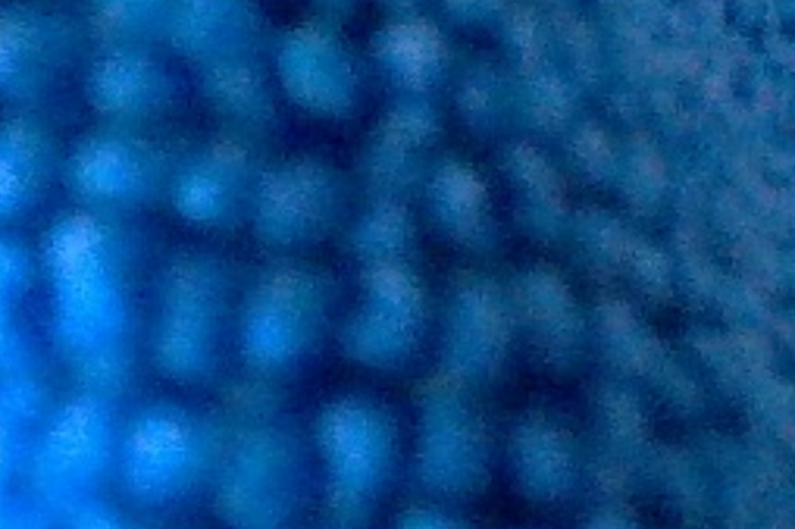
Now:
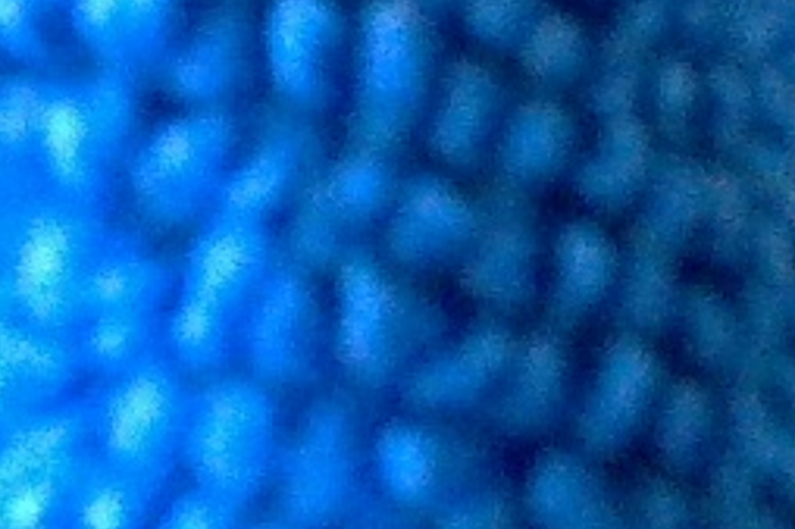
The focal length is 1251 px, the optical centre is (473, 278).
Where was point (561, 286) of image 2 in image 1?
moved
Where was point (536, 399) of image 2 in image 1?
moved
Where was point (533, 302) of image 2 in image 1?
moved
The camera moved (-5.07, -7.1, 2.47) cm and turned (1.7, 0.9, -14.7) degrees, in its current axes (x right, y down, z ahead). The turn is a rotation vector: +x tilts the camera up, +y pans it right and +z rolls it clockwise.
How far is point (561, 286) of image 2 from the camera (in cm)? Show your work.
Match in image 1: it moved, so can't triangulate
Estimated depth ≈ 4.4 cm
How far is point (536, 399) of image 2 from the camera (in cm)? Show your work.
Match in image 1: it moved, so can't triangulate
Estimated depth ≈ 4.3 cm
